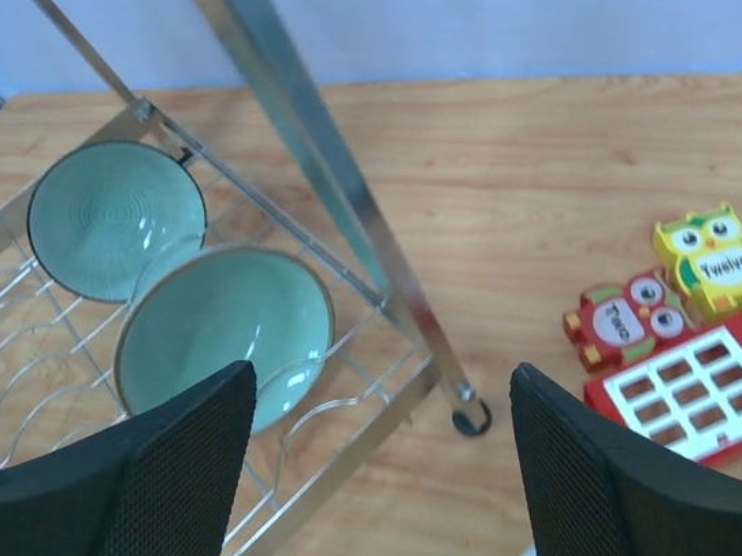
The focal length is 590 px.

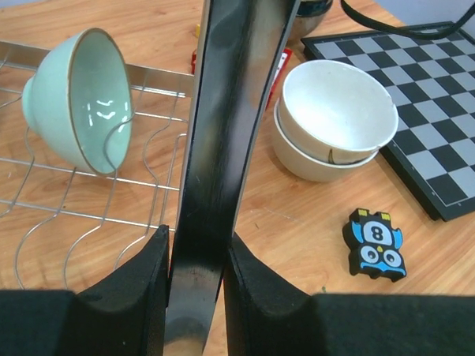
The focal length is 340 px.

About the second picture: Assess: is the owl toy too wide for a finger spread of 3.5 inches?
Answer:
no
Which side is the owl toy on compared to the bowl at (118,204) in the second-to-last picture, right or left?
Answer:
right
